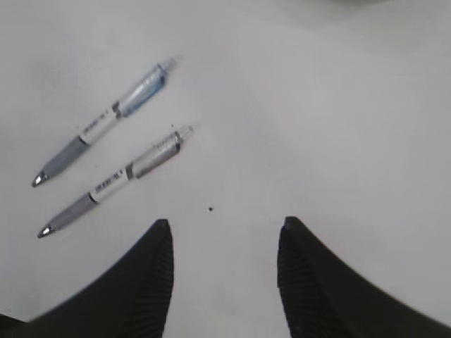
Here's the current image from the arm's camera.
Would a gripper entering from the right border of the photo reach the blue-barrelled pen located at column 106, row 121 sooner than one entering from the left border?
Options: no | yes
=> no
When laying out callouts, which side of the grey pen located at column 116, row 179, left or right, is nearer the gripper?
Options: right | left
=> right
